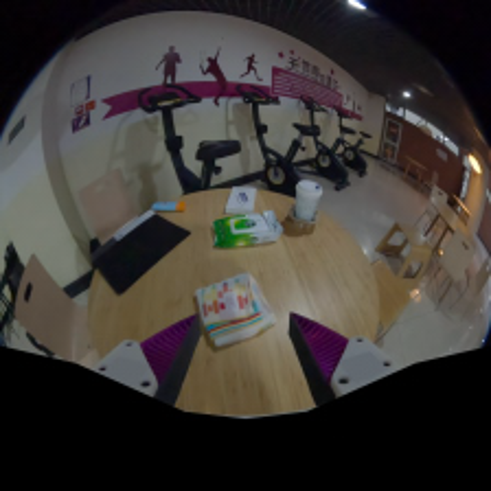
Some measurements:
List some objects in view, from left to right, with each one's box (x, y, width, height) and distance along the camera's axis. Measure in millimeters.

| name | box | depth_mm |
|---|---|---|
| wooden chair | [79, 169, 59, 74] | 1056 |
| black folder | [92, 215, 99, 79] | 502 |
| black exercise bike | [138, 83, 103, 112] | 1073 |
| green wet wipes pack | [213, 210, 70, 38] | 595 |
| black exercise bike | [237, 85, 83, 110] | 2138 |
| brown cup holder | [283, 206, 35, 31] | 659 |
| white cup | [296, 180, 26, 41] | 576 |
| black exercise bike | [300, 96, 51, 95] | 2851 |
| black exercise bike | [331, 110, 39, 68] | 3485 |
| wooden chair | [370, 261, 40, 81] | 843 |

